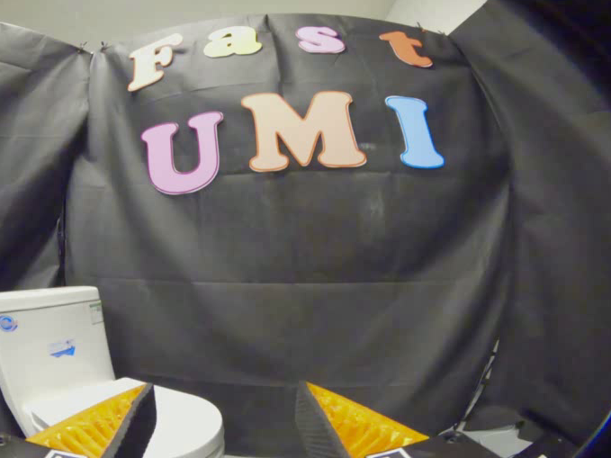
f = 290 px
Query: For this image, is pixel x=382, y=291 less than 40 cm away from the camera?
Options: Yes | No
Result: No
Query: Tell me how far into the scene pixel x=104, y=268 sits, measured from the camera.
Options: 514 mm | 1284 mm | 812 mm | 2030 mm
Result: 812 mm
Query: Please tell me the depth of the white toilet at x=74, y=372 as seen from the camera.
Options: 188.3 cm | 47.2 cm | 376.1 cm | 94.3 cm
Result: 47.2 cm
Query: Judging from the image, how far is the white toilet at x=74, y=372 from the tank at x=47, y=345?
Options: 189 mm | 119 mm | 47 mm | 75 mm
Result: 119 mm
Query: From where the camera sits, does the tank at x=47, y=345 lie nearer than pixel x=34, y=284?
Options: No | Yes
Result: Yes
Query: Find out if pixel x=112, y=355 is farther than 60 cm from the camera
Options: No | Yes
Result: Yes
